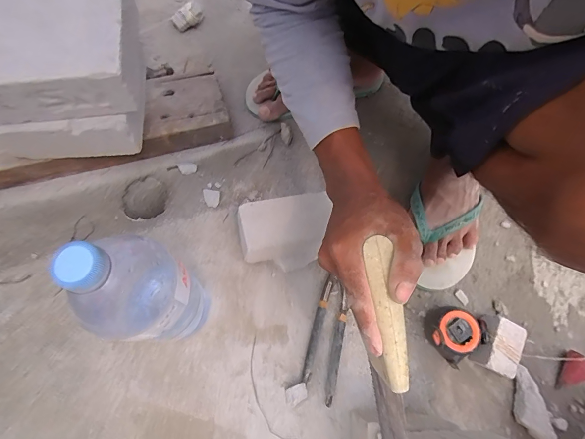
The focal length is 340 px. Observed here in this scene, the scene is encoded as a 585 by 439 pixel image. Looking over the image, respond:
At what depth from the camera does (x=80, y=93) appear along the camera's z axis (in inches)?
15.97

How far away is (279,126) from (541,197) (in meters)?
0.453

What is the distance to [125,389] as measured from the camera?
45.9 centimetres

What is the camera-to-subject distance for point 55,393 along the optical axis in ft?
1.477

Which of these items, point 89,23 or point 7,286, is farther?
point 7,286

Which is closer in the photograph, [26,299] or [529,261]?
[26,299]

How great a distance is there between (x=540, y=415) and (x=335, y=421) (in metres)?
0.281

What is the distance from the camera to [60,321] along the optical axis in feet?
1.579

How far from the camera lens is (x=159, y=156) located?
0.578m

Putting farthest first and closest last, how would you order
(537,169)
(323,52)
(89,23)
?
(89,23), (323,52), (537,169)

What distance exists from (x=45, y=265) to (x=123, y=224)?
0.452ft

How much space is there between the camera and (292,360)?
1.634ft

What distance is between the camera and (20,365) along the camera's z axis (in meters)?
0.455

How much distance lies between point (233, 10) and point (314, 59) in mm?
466

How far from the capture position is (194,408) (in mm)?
462

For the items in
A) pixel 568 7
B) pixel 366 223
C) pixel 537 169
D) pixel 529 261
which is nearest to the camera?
pixel 568 7

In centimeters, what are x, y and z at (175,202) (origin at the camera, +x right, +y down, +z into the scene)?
(-20.4, -2.8, 56.4)

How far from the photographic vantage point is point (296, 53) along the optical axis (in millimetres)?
351

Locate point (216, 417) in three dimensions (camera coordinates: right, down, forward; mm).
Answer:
(-109, 280, 462)

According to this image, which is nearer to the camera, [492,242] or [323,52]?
[323,52]

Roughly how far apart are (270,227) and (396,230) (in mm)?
210

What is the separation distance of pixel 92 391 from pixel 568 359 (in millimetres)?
698

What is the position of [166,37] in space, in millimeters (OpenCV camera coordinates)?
(-261, -371, 674)
